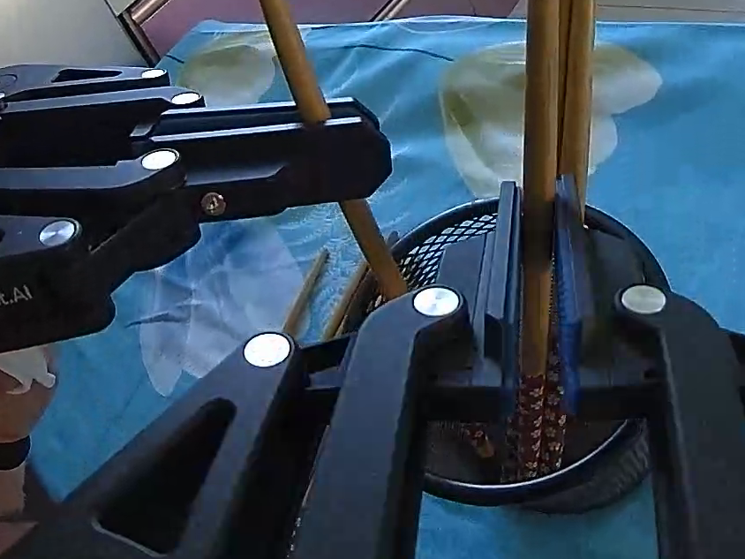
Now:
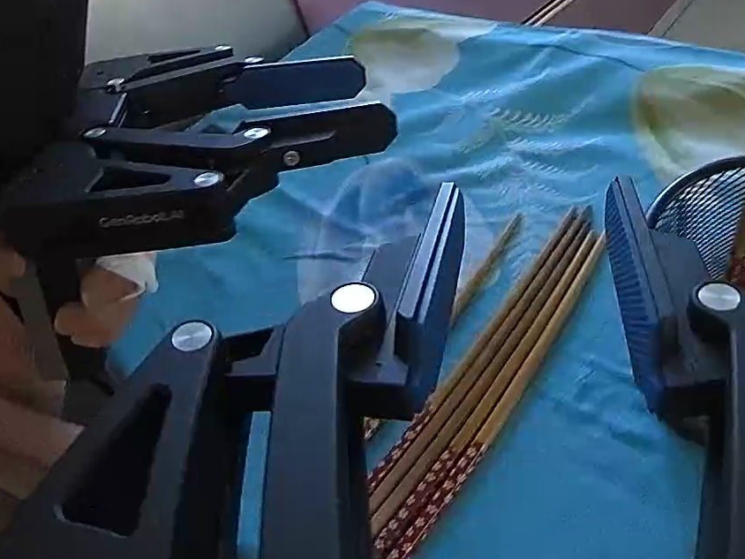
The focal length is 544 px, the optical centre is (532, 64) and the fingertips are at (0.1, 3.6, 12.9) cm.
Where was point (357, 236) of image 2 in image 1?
[185, 292]
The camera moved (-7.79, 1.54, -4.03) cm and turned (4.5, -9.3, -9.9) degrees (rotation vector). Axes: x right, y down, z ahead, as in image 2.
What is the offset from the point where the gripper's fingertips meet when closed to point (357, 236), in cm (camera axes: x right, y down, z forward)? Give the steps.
Same point in image 1: (185, 292)
Lens distortion: too large to triangulate
Estimated depth ≈ 32.3 cm
Right of the camera ≈ -11.3 cm
Down from the camera ≈ 11.0 cm
From the fingertips = (right, down, depth) − fingertips = (-11.3, 11.0, 32.3) − (0.1, 3.6, 12.9) = (-11.4, 7.4, 19.4) cm
Between the fingers? no
